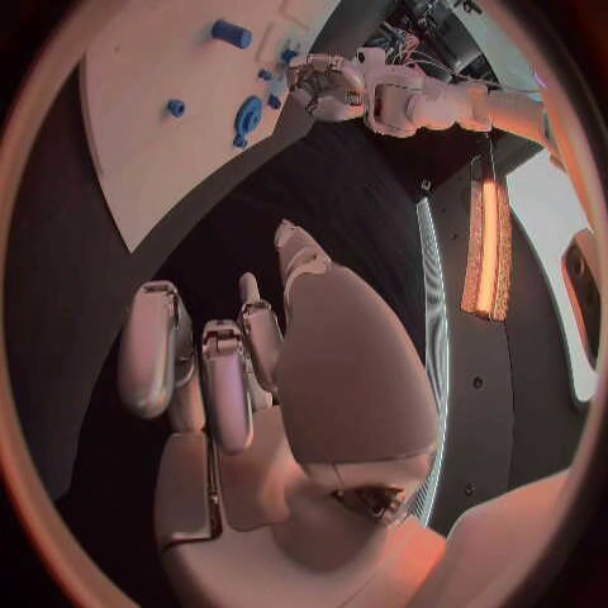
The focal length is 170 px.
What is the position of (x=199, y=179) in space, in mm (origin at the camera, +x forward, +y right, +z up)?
(231, -167, 169)

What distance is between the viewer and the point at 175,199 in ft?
0.670

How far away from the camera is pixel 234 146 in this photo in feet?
0.845

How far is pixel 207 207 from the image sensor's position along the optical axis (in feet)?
1.054

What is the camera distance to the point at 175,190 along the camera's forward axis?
0.630ft

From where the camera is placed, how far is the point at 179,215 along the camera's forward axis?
0.812ft

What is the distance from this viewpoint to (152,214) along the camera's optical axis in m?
0.172

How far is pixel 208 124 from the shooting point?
0.162 metres

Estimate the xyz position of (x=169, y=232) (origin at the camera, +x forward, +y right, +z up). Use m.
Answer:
(0.244, -0.230, 0.103)

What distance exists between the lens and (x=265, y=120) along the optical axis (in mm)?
283

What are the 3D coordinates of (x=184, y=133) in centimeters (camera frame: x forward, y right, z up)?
(13.6, -13.4, 16.1)

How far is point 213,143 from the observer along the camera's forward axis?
20.1 centimetres
